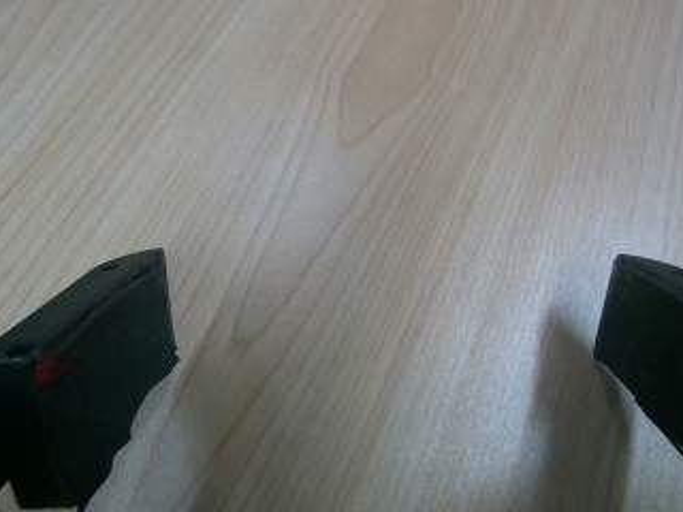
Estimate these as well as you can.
* **foreground pick, point (639, 421) vs point (583, 109):** Point (639, 421)
* **foreground pick, point (637, 393) vs point (346, 257):** Point (637, 393)
* **foreground pick, point (579, 276) vs point (669, 282):** Point (669, 282)
* **point (413, 259) depth estimate:** 109 mm
* **dist point (637, 393) to point (583, 109):** 80 mm
